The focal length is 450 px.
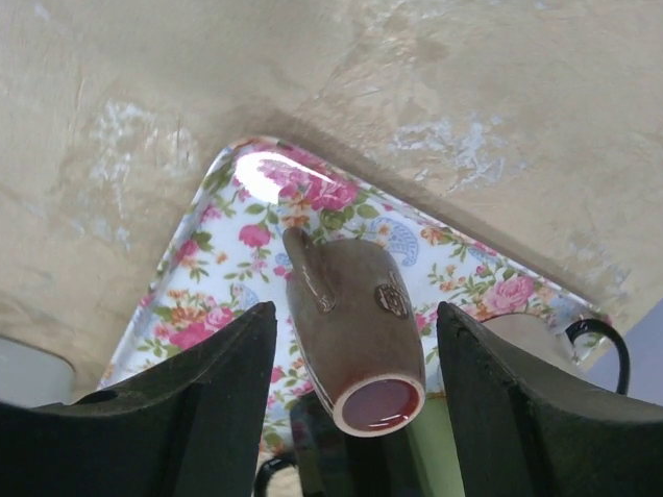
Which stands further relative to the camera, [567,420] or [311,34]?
[311,34]

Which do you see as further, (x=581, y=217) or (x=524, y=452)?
(x=581, y=217)

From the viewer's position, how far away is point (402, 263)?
263 mm

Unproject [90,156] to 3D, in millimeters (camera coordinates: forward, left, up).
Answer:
(206, 106, 40)

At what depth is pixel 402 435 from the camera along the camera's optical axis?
0.923 feet

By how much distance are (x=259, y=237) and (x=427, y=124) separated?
10.3 cm

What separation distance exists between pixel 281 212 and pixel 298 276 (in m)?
0.035

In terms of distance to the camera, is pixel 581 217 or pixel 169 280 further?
pixel 581 217

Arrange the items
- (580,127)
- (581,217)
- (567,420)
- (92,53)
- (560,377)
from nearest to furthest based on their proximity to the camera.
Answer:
(567,420)
(560,377)
(92,53)
(580,127)
(581,217)

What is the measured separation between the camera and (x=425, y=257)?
26.4cm

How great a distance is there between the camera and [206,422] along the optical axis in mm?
85

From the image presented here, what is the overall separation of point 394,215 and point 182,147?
111mm

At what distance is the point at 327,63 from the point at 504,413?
16.5 cm

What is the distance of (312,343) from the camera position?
0.210 metres

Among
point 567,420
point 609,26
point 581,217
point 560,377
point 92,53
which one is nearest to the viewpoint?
point 567,420

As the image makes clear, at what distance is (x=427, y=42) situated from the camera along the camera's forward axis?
199 millimetres

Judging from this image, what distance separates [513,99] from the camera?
0.220 meters

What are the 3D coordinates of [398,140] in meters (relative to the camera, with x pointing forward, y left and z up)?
(0.223, -0.033, 0.054)

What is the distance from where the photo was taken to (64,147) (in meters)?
0.203

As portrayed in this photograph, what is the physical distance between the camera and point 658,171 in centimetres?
25.9

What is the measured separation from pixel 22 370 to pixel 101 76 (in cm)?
16.2

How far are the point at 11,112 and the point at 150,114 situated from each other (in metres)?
0.053

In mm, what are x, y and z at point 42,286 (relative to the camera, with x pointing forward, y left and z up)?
(239, 148, -19)
